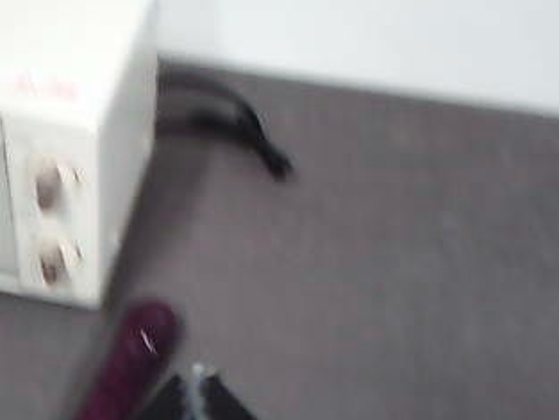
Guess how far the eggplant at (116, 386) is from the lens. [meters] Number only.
0.563
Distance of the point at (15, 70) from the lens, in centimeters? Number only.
52.6
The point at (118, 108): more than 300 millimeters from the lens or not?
Yes
